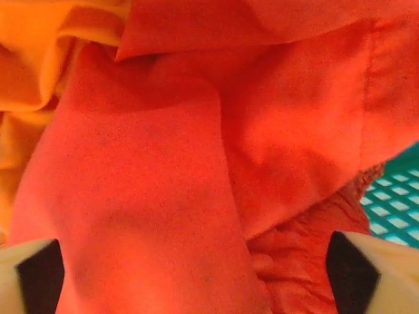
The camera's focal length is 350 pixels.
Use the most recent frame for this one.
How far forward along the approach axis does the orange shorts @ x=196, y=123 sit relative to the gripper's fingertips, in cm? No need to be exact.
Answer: 4 cm.
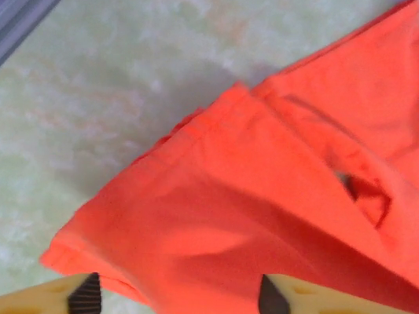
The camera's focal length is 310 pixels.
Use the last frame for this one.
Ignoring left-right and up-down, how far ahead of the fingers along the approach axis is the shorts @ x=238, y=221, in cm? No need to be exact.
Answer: 16 cm.
